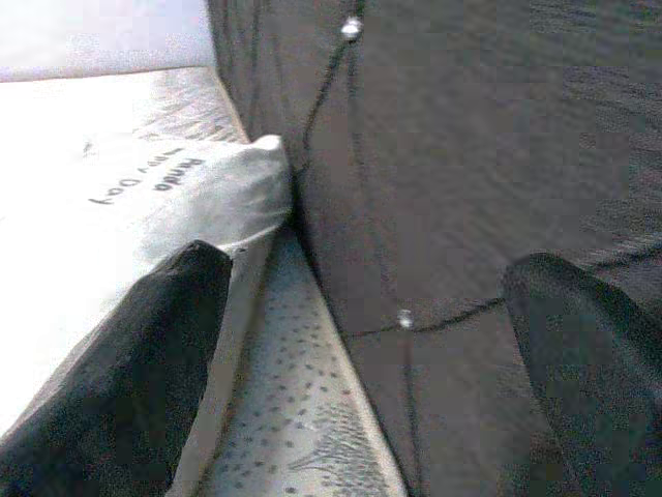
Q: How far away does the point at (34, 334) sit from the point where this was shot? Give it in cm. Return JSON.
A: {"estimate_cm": 31.4}
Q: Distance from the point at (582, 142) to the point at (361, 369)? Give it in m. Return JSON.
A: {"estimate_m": 0.360}
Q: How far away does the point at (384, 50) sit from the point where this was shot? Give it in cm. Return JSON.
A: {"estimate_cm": 27.3}
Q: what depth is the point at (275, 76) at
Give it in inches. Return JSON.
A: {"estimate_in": 22.6}
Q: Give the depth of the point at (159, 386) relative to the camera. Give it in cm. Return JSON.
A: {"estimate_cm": 6.5}
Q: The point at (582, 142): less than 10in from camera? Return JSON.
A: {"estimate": true}
